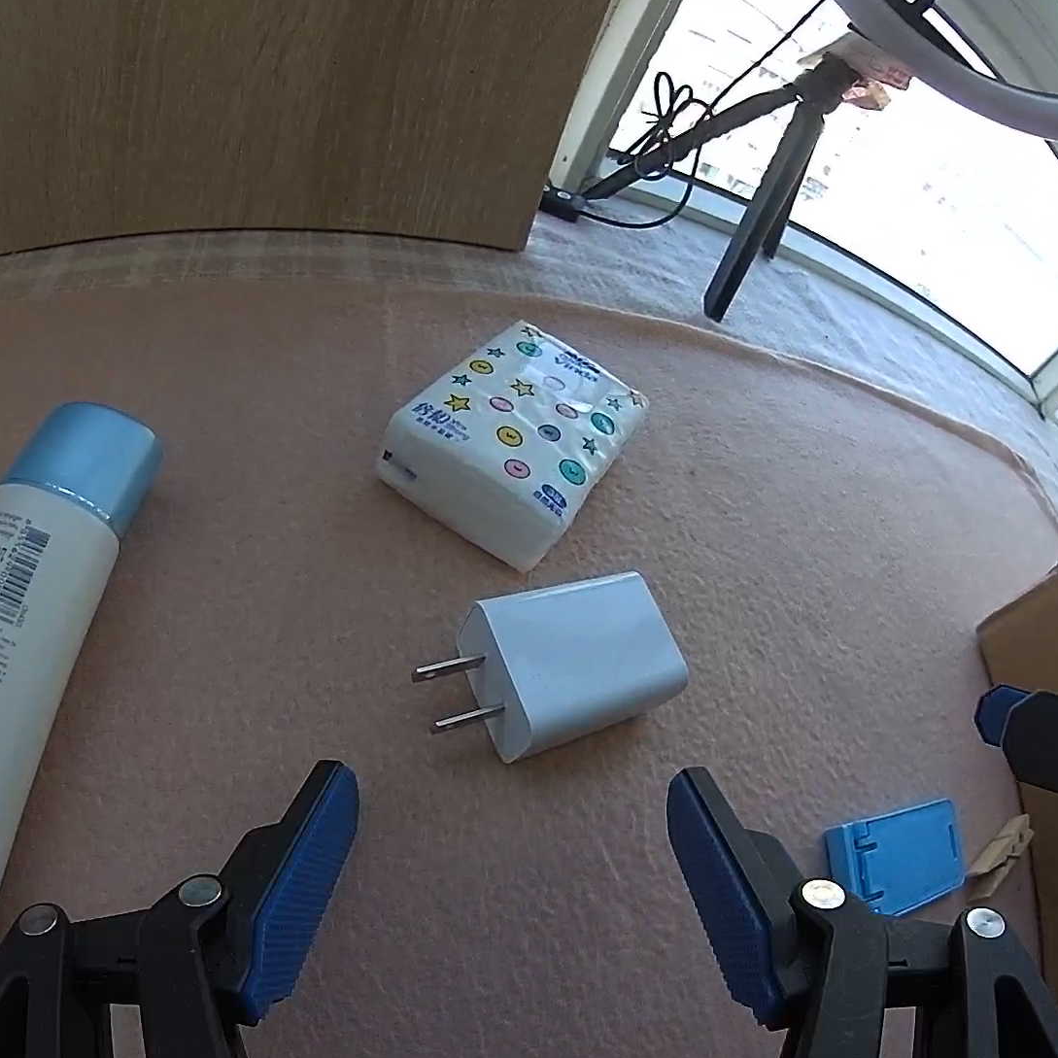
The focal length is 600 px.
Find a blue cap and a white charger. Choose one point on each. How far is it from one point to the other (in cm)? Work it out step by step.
Blue cap: at (85, 460), depth ≈ 11.1 cm
White charger: at (561, 665), depth ≈ 13.0 cm
Offset across the image ≈ 12.1 cm
Depth offset = 13.0 − 11.1 = 1.9 cm
Distance = √(offset across the image² + depth offset²) = √(12.1² + 1.9²) = 12.2 cm
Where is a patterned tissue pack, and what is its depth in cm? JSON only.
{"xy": [517, 452], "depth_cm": 15.0}
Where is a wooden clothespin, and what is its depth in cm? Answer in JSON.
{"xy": [998, 850], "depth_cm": 16.8}
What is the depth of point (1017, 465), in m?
0.408
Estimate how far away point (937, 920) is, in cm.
15.5
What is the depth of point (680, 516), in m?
0.200
